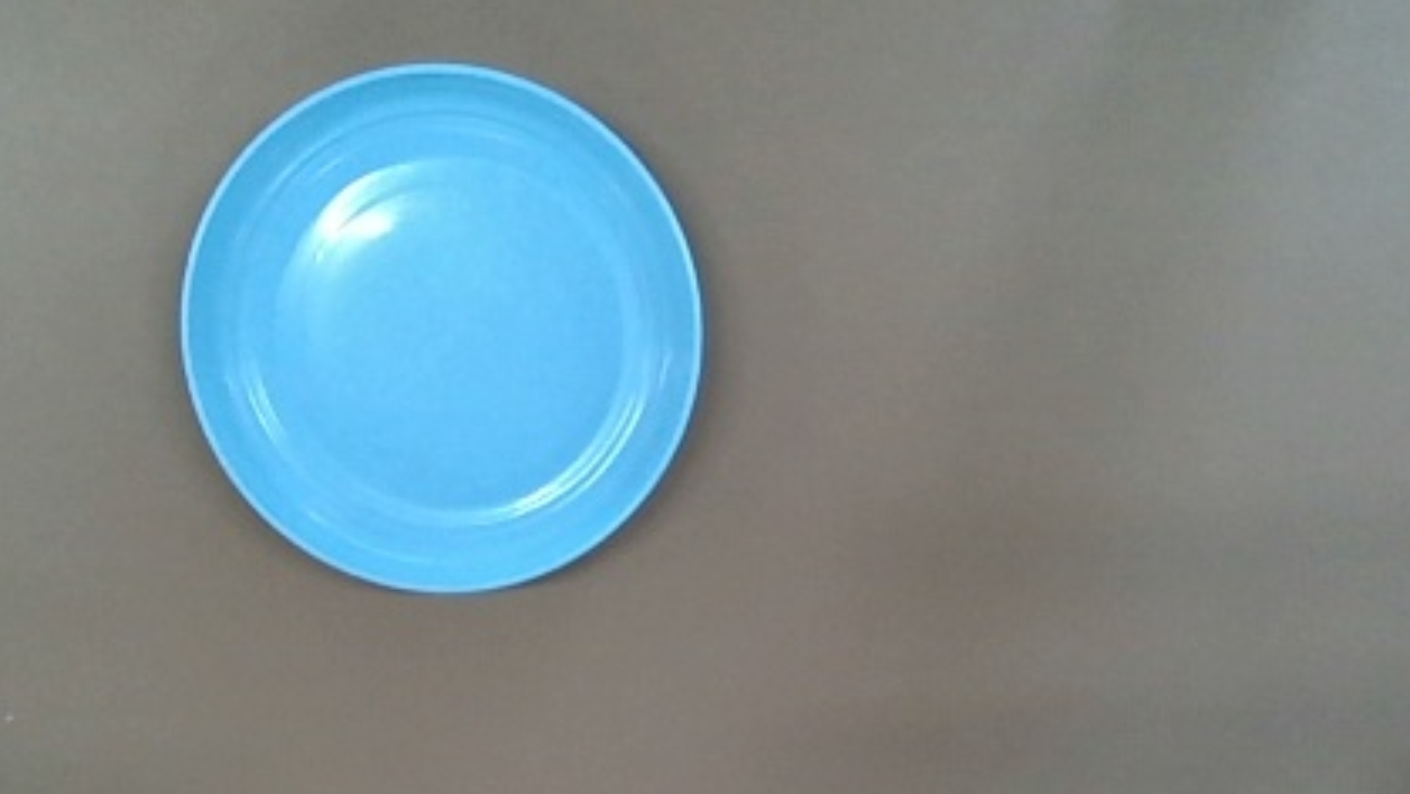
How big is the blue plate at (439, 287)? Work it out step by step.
Actual span ≈ 20.0 cm
Edges: (442, 65), (442, 590)
Apparent span = 590 - 65 = 525 px
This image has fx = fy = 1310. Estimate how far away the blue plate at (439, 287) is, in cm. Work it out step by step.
Distance from the camera = focal length * actual span / apparent span = 1310 * 20.0 / 525 = 49.9 cm
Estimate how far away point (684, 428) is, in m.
0.507
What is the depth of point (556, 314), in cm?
50.8
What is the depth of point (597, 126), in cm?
47.8
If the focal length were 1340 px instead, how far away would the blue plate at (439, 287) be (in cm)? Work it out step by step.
Distance from the camera = focal length * actual span / apparent span = 1340 * 20.0 / 525 = 51.0 cm
